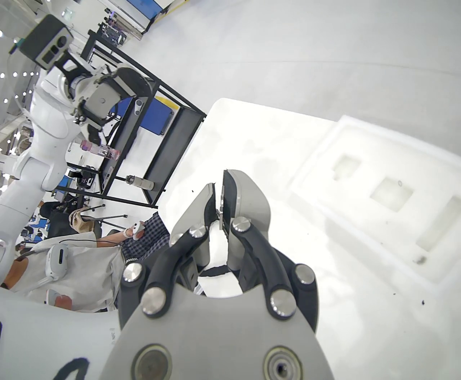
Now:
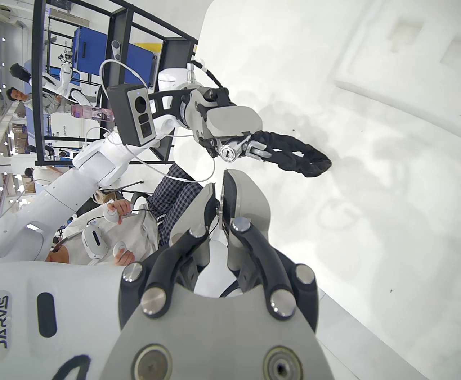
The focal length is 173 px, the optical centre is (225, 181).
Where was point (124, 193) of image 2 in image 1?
[103, 224]
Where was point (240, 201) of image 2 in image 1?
moved
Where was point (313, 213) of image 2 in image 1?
hidden
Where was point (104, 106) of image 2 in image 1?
[113, 146]
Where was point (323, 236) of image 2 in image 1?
hidden
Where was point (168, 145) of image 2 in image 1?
[160, 189]
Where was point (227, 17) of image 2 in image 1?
[227, 114]
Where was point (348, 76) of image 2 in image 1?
[299, 190]
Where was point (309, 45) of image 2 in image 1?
[279, 155]
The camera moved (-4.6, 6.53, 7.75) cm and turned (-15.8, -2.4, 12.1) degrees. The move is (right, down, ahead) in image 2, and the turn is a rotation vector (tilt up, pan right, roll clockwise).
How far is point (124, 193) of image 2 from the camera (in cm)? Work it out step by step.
Match in image 1: (103, 224)
Lens distortion: small
Without the rotation = (103, 224) rotated by (15.8, 2.4, -12.1) degrees = (125, 197)
Disparity in y = 197 - 193 = 4 px, too small to triangulate
Estimated depth: about 204.2 cm
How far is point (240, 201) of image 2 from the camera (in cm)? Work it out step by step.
Match in image 1: it moved, so can't triangulate
Estimated depth: about 10.2 cm
